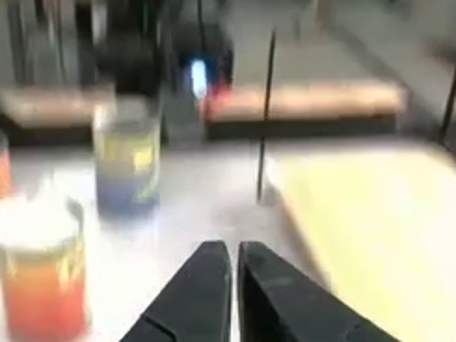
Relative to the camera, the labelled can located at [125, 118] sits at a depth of 56.8 cm.
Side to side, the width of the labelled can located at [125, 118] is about 6.0 cm.
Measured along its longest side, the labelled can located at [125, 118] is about 11.0 cm.
